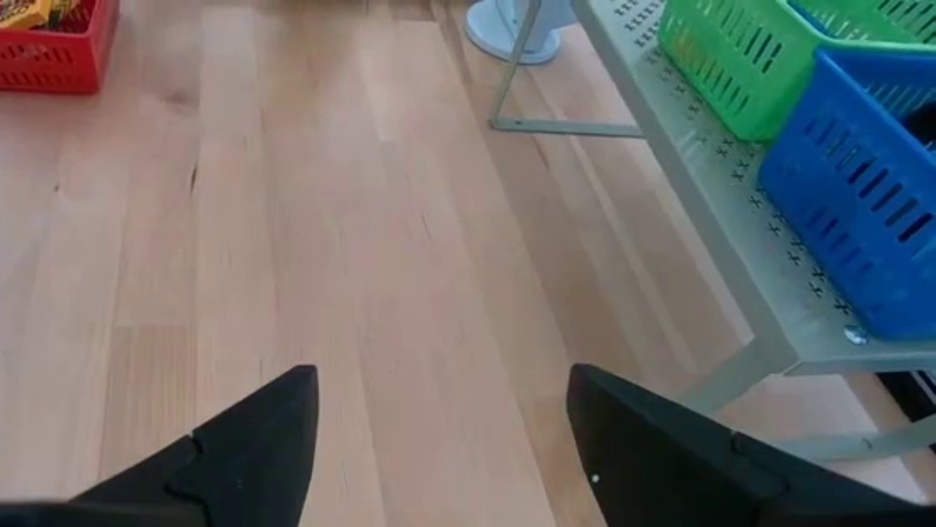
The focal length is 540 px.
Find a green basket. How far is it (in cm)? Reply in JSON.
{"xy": [741, 44], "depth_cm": 25.2}
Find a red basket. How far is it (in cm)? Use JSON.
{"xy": [4, 59], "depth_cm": 38.3}
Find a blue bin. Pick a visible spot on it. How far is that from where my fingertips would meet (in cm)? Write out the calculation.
Where the fingertips would meet: at (452, 388), depth: about 10.9 cm
Blue bin: at (848, 169), depth: about 20.3 cm
Forward = object depth - fingertip depth = 20.3 - 10.9 = 9.4 cm
Right of the fingertips: about 15.9 cm
Down from the fingertips: about -6.7 cm
Straight-line distance = sqrt(forward^2 + right^2 + down^2) = sqrt(9.4^2 + 15.9^2 + (-6.7)^2) = 19.6 cm
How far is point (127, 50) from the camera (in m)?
0.457
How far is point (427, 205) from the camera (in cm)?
41.6
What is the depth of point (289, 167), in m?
0.413
